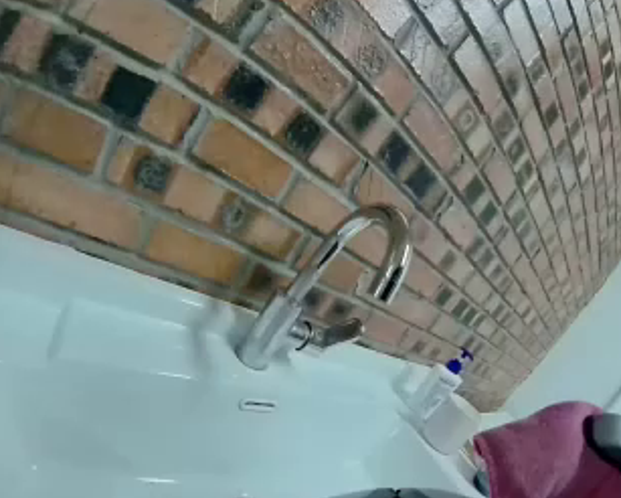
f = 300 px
Prompt: What distance separates the faucet from the camera, in millimetres?
Response: ~382 millimetres

Prompt: How far is the spot at pixel (x=290, y=470) away from the spot at pixel (x=179, y=237), in millimetres?
Response: ~315 millimetres

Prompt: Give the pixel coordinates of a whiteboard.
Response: no whiteboard visible

Prompt: Judge whether the spot at pixel (x=379, y=96) lies more than 300 millimetres away from the camera.
Response: yep

